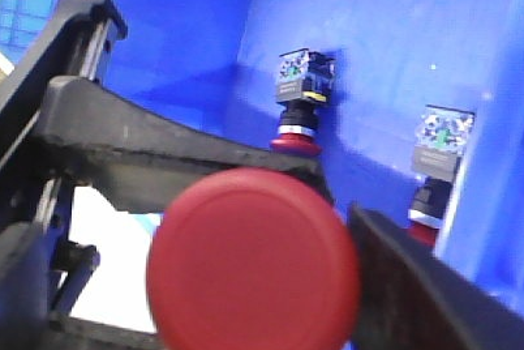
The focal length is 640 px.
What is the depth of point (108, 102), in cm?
16.6
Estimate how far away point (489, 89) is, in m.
0.18
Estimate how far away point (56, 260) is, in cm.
18.4
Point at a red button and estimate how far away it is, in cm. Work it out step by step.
Position in the image: (253, 265)
Edges: (147, 281), (357, 281)
Size in pixels = 357 - 147 = 210 px
Physical size ≈ 3.3 cm
Distance = focal length · physical size / size in pixels = 640 · 3.3 / 210 = 10.1 cm
